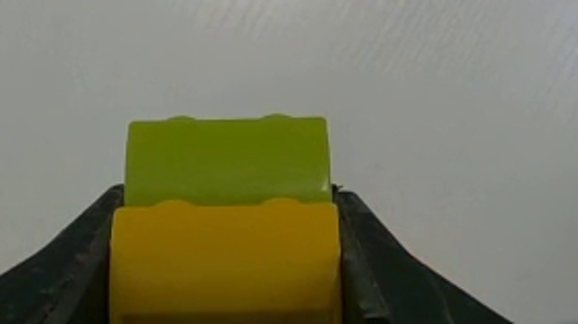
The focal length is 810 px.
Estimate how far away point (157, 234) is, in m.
0.11
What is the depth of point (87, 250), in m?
0.11
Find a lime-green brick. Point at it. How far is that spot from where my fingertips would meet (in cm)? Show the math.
Where the fingertips would meet: pixel (235, 209), depth: about 14.9 cm
Lime-green brick: pixel (244, 159), depth: about 12.4 cm
Ahead = object depth - fingertip depth = 12.4 - 14.9 = -2.5 cm
Right of the fingertips: about 0.3 cm
Down from the fingertips: about -1.1 cm
Total distance = sqrt(ahead^2 + right^2 + down^2) = sqrt((-2.5)^2 + 0.3^2 + (-1.1)^2) = 2.7 cm
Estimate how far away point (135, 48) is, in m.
0.28
